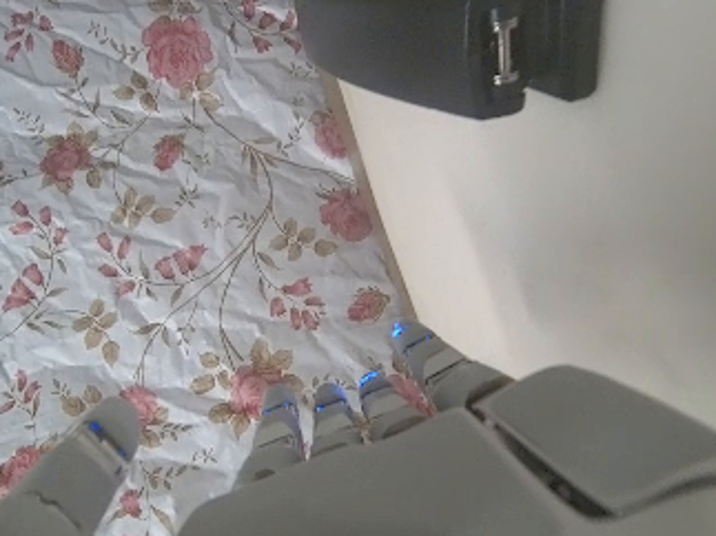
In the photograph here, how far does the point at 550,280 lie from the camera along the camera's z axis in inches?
8.59

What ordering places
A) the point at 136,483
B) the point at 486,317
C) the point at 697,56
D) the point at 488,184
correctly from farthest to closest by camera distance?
the point at 136,483 > the point at 486,317 > the point at 488,184 > the point at 697,56

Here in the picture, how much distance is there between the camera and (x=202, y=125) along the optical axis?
0.597 metres

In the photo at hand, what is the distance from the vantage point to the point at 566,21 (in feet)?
0.502

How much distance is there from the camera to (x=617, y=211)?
0.555 feet

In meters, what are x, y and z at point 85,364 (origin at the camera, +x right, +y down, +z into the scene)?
(-0.292, 0.095, 0.499)

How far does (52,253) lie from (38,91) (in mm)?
191

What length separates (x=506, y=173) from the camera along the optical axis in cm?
23.0

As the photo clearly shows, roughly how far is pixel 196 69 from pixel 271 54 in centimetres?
9.2

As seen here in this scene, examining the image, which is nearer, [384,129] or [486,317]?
[486,317]

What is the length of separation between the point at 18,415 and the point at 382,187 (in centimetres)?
42.5

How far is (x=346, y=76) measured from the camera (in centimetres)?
22.9

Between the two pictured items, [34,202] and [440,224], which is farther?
[34,202]

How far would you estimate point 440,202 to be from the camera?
31.3cm

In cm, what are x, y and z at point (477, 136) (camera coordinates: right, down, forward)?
(5.4, -5.5, 24.5)

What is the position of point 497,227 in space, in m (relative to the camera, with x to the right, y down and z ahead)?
(0.066, -0.017, 0.251)

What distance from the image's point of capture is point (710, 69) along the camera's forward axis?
0.421 ft

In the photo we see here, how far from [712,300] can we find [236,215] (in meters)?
0.479

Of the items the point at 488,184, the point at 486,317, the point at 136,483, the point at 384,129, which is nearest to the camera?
the point at 488,184

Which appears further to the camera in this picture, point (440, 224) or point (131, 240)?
point (131, 240)

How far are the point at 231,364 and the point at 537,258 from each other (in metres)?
0.365

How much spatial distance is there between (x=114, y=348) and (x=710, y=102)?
52.0 centimetres

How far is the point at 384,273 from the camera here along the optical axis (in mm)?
564
